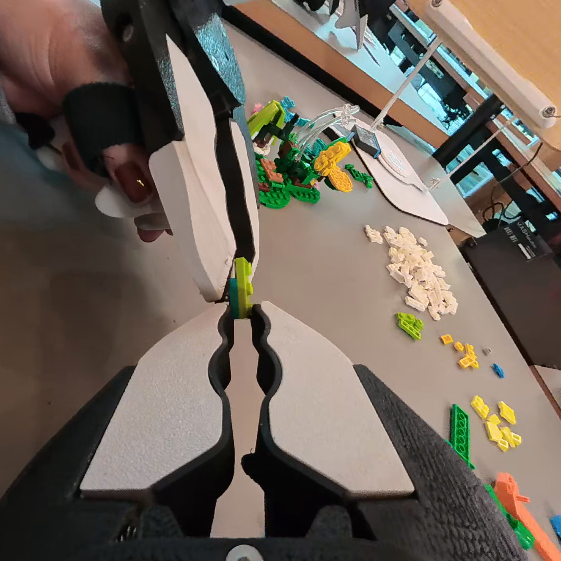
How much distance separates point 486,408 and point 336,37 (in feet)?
2.25

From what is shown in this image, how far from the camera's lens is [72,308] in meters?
0.15

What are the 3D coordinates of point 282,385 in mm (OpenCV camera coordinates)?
(0, 28, 85)

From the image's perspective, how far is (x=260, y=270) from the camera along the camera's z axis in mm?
257

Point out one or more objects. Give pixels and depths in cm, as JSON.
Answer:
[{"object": "plate", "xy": [244, 282], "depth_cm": 13.3}, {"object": "flower model", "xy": [298, 170], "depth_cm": 34.1}]

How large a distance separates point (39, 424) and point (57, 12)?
164 mm

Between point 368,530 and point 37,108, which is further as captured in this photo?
point 37,108

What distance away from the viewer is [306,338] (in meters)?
0.11

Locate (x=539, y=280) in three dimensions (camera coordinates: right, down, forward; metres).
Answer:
(0.394, 0.010, 0.575)

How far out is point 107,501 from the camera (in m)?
0.05

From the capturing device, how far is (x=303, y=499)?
64 mm

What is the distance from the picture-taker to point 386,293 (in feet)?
1.14

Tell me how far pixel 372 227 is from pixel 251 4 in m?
0.40

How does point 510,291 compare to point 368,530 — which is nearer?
point 368,530

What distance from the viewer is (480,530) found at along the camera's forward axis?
56 millimetres

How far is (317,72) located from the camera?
67.5cm

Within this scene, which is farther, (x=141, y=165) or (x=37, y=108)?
(x=37, y=108)

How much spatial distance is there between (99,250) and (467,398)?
324 mm
